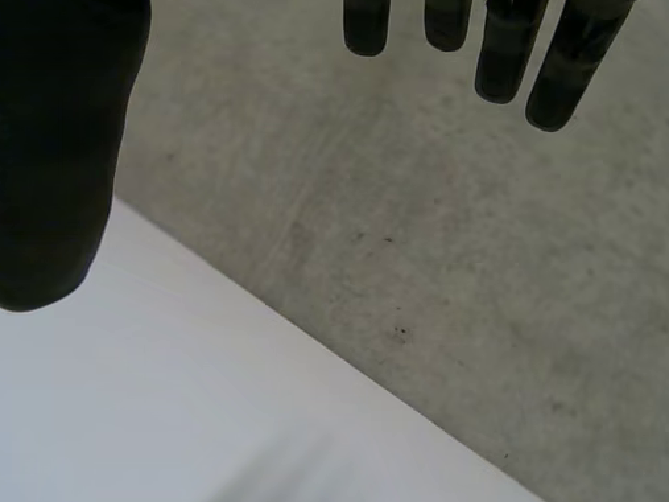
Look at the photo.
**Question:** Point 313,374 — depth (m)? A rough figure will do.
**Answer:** I'd estimate 0.61 metres.

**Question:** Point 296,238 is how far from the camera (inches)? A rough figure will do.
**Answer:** Somewhere near 28 inches.

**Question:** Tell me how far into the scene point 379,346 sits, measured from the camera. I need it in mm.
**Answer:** I'd say 682 millimetres.

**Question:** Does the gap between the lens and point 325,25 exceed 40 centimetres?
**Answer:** yes

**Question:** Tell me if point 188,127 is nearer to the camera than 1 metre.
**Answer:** yes

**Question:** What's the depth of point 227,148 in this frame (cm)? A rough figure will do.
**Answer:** About 73 centimetres.

